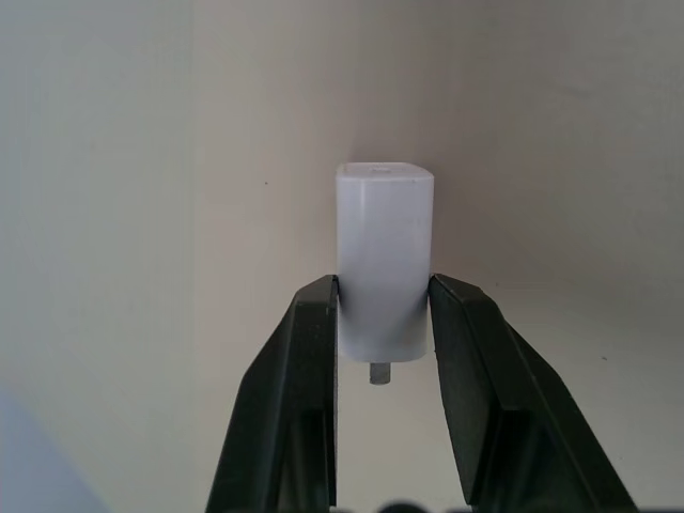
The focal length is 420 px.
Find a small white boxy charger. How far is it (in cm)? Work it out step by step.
Position in the image: (383, 197)
Edges: (338, 273), (429, 273)
Size in the image = 429 − 338 = 91 px
Actual size ≈ 2.1 cm
Distance = focal length × actual size / size in the image = 420 × 2.1 / 91 = 9.7 cm
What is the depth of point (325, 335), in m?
0.07
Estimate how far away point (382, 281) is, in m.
0.10
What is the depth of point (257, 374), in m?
0.07
